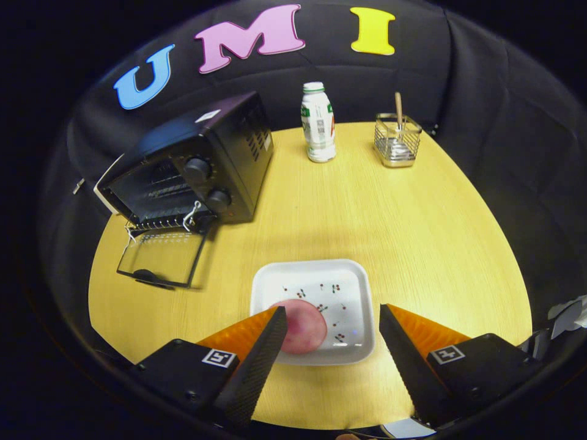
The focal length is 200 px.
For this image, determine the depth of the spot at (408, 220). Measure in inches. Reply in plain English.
Close to 11.0 inches.
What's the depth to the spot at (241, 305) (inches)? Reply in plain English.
Around 10.0 inches.
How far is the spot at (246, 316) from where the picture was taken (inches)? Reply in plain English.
It's 9.5 inches away.
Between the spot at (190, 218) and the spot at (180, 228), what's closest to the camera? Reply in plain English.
I'd say the spot at (190, 218).
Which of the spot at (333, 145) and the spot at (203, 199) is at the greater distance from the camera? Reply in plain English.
The spot at (333, 145) lies farther out.
